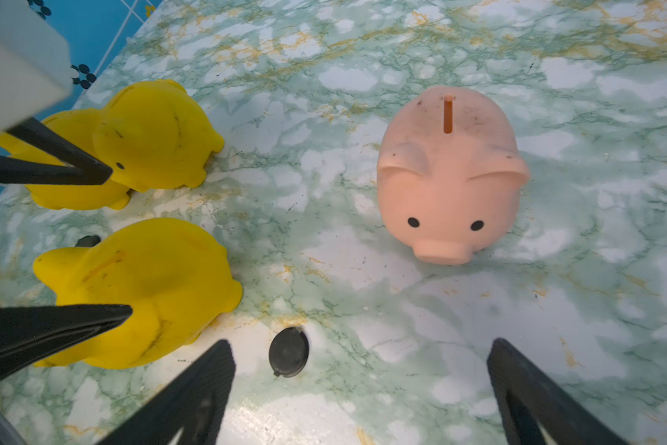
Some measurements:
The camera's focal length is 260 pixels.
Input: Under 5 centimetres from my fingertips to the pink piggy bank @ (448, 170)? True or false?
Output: False.
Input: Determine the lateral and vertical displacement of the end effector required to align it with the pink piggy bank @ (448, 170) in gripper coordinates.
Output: Right: 5.2 centimetres / up: 3.7 centimetres.
